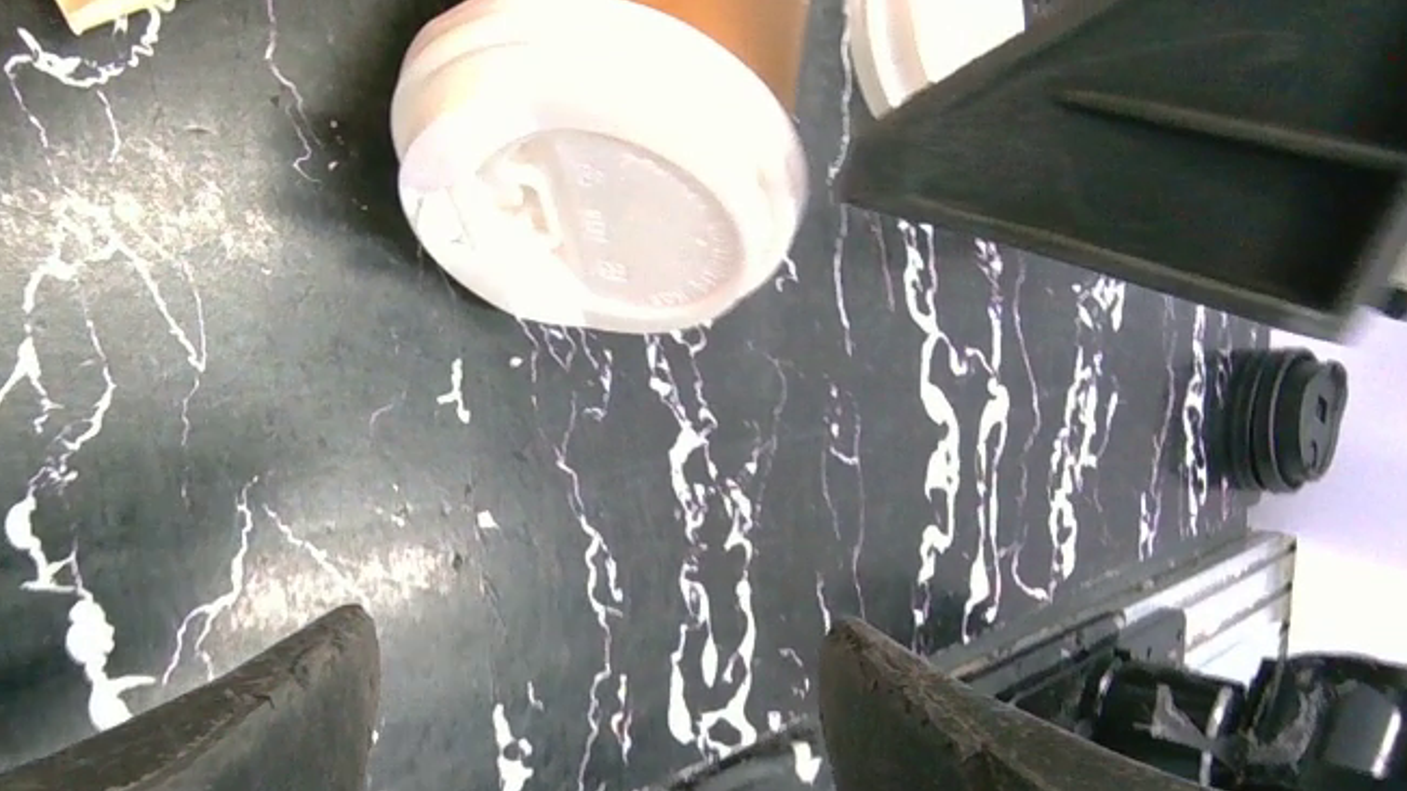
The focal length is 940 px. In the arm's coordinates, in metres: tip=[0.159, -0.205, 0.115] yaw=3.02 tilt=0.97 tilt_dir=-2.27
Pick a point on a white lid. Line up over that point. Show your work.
White lid: pixel (597, 141)
Where the gripper would land: (341, 560)
Gap right in the picture ≈ 0.022 m
Gap up in the picture ≈ 0.086 m
Picture right, in the arm's axes = (cos(yaw), sin(yaw)) = (cos(3.02), sin(3.02)) = (-0.993, 0.121)
Picture up, in the arm's axes = (-sin(yaw), cos(yaw)) = (-0.121, -0.993)
Move = gap right × picture right + gap up × picture up = 0.022 × (-0.993, 0.121) + 0.086 × (-0.121, -0.993) = (-0.032, -0.083) m
Goal = tip + move = (0.159, -0.205) + (-0.032, -0.083) = (0.127, -0.288) m
Length of the move = √((-0.032)² + (-0.083)²) = 0.089 m
Lined up already (within 0.02 m)? 0.089 ≥ 0.02, so no
